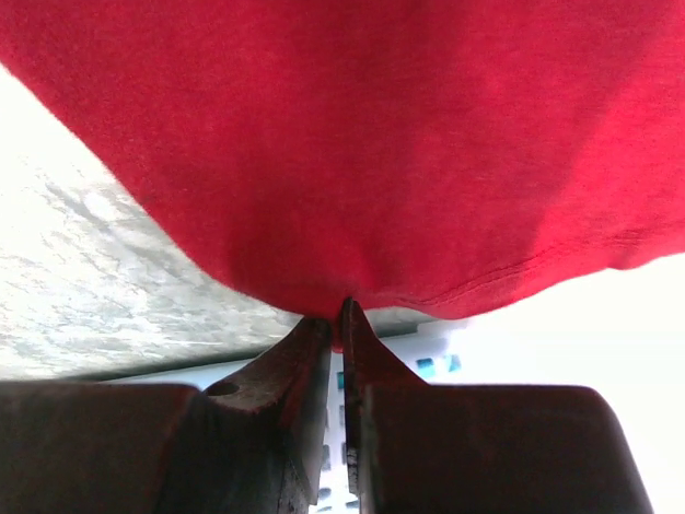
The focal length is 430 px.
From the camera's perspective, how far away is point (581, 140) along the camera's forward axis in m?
0.10

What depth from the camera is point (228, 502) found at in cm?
4.5

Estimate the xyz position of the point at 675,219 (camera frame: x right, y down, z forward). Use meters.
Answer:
(0.100, -0.011, 0.125)

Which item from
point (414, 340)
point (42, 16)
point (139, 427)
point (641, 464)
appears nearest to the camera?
point (139, 427)

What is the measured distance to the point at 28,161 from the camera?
8.6 cm

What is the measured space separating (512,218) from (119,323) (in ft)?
0.44

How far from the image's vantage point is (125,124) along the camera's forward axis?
0.08 meters

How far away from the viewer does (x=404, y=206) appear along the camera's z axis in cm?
10.8

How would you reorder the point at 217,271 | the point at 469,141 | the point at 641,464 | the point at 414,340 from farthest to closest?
the point at 641,464 > the point at 414,340 > the point at 217,271 > the point at 469,141

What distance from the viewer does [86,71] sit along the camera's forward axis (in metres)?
0.07

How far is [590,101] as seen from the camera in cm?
8.6

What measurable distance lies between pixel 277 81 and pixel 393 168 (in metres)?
0.03

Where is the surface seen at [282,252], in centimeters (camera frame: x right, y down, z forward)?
(-1.6, -0.1, 11.8)

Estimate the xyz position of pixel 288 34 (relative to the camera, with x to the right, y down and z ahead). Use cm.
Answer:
(-0.9, -3.5, 6.8)

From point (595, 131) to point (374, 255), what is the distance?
2.47 inches

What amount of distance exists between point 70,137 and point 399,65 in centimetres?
6.3

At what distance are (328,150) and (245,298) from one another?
0.07 m

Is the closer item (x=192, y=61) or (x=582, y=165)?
(x=192, y=61)

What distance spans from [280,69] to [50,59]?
0.04m

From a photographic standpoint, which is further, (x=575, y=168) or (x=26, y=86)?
(x=575, y=168)

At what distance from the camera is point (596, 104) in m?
0.09

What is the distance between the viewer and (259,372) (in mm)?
84

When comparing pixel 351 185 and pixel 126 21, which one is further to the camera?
pixel 351 185
